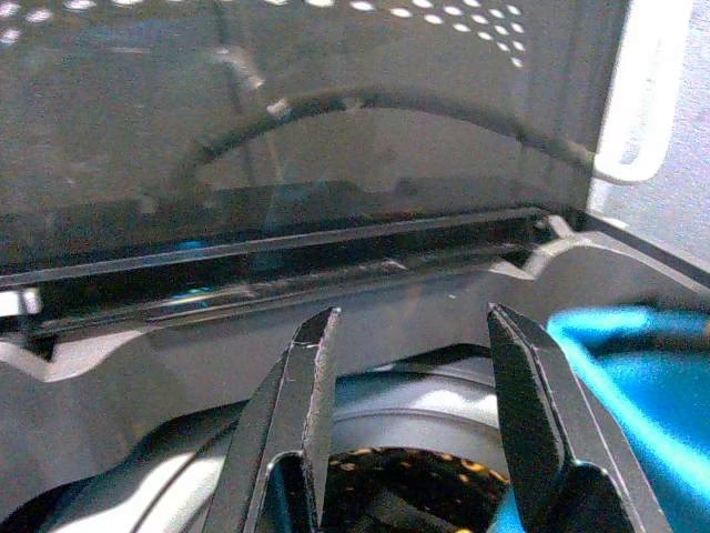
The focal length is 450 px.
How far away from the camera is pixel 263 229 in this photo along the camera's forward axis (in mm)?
252

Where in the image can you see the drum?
[399,489]

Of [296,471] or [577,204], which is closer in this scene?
[296,471]

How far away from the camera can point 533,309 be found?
32.2 centimetres

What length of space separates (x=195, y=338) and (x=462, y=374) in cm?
22.6

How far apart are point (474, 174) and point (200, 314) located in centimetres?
18.9

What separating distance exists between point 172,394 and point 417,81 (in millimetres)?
225

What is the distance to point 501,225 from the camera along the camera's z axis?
1.035 ft

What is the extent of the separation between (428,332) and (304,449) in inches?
10.10

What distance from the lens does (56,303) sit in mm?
216

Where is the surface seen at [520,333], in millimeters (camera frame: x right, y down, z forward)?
(32, 13, 90)

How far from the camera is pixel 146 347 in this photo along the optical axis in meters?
0.231

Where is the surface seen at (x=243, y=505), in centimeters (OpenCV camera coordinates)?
(-1.5, 3.2, 6.1)

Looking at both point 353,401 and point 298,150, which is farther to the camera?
point 353,401

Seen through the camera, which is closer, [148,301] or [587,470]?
[587,470]

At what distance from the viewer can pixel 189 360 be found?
0.251 m

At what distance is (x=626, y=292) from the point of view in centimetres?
30.4

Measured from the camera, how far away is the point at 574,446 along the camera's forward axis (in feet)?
0.215
